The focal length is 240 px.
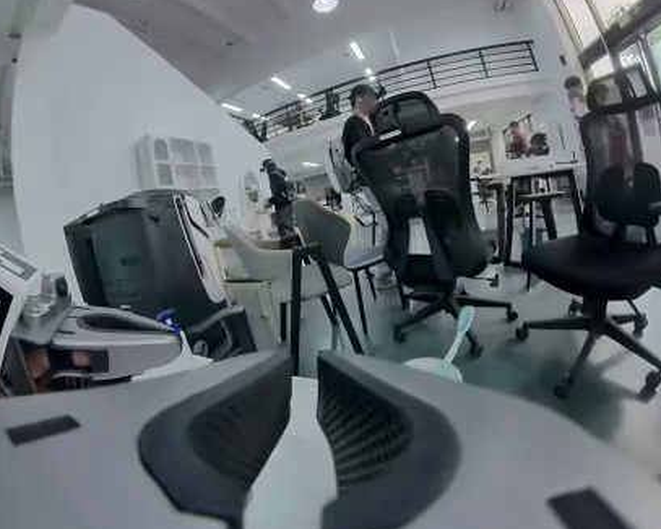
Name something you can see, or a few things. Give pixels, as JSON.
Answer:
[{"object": "cup", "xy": [436, 367]}]

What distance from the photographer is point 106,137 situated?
1.68m

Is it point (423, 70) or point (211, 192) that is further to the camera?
point (423, 70)

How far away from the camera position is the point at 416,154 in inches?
34.93

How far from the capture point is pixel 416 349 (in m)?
1.19

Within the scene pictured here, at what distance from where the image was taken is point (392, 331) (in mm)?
1398

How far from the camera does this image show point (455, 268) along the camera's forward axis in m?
0.98

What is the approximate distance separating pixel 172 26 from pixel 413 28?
5.67 meters

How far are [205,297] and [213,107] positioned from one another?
3357mm

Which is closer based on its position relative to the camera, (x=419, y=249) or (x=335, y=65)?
(x=419, y=249)

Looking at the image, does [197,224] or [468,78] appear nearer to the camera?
[197,224]

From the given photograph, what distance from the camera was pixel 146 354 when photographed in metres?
0.17

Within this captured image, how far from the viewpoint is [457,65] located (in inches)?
167.05

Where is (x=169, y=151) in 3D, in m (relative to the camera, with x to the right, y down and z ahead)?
(-1.810, -1.250, 2.233)

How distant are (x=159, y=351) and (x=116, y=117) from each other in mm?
3097

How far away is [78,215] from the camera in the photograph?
1.49 m

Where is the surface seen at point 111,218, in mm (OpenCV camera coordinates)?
(-1196, -224, 1023)

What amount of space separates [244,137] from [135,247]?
3.61 metres
